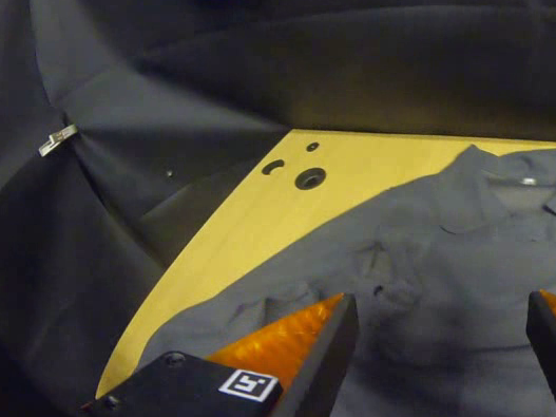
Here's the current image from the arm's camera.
the spot at pixel [295, 35] further than 60 cm from cam no
Estimate the camera's range to the spot at pixel [326, 168]. Give it in cm. Use a full sentence. From the look of it, the spot at pixel [326, 168] is 56.2 cm from the camera.
Of the spot at pixel [493, 317] and the spot at pixel [456, 55], which lies nearer to the camera? Use a full sentence. Comparing how far the spot at pixel [493, 317] and the spot at pixel [456, 55] are from the camera, the nearer is the spot at pixel [493, 317].
Is the spot at pixel [464, 206] out past 70 cm from the camera? no
